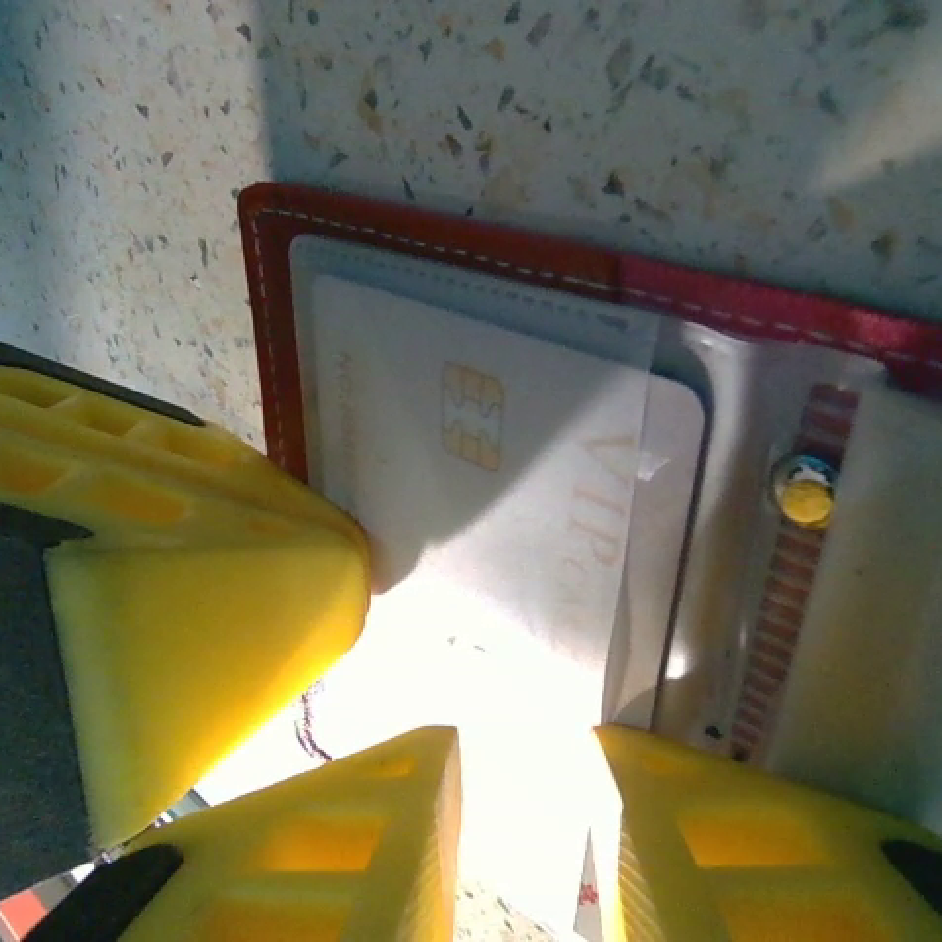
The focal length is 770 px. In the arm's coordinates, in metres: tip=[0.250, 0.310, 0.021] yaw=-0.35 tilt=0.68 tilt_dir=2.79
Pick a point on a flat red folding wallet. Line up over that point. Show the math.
Flat red folding wallet: at (473, 240)
Where the gripper would land: (557, 733)
Error right in the picture ≈ -0.014 m
Error up in the picture ≈ 0.060 m
Picture right, in the arm's axes = (cos(yaw), sin(yaw)) = (cos(-0.35), sin(-0.35)) = (0.939, -0.343)
Picture up, in the arm's axes = (-sin(yaw), cos(yaw)) = (0.343, 0.939)
Move = error right · picture right + error up · picture up = -0.014 · (0.939, -0.343) + 0.060 · (0.343, 0.939) = (0.007, 0.061) m
Goal = tip + move = (0.250, 0.310) + (0.007, 0.061) = (0.257, 0.371) m
Length of the move = √(0.007² + 0.061²) = 0.061 m
Lined up before moving (within 0.02 m)? 0.061 ≥ 0.02, so no
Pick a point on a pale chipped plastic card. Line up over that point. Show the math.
Pale chipped plastic card: at (493, 491)
Where the gripper would land: (557, 733)
Error right in the picture ≈ -0.009 m
Error up in the picture ≈ 0.033 m
Picture right, in the arm's axes = (cos(yaw), sin(yaw)) = (cos(-0.35), sin(-0.35)) = (0.939, -0.343)
Picture up, in the arm's axes = (-sin(yaw), cos(yaw)) = (0.343, 0.939)
Move = error right · picture right + error up · picture up = -0.009 · (0.939, -0.343) + 0.033 · (0.343, 0.939) = (0.003, 0.034) m
Goal = tip + move = (0.250, 0.310) + (0.003, 0.034) = (0.253, 0.344) m
Length of the move = √(0.003² + 0.034²) = 0.034 m
Lined up before moving (within 0.02 m)? 0.034 ≥ 0.02, so no
